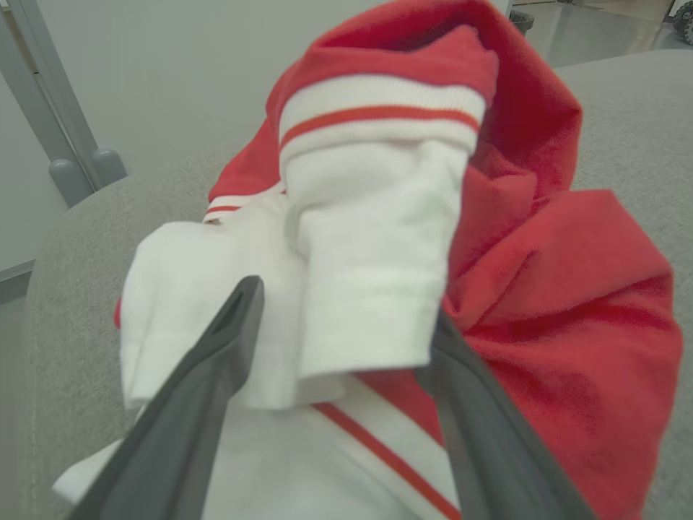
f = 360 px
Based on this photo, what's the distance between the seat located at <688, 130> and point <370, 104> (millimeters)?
Around 365 mm, point to point.
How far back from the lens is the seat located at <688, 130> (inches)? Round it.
I'd say 12 in.
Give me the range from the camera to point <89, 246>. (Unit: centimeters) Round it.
I'd estimate 23 cm.
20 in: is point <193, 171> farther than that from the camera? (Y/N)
N
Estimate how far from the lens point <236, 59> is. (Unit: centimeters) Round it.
Estimated at 60 cm.
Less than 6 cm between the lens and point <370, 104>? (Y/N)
N
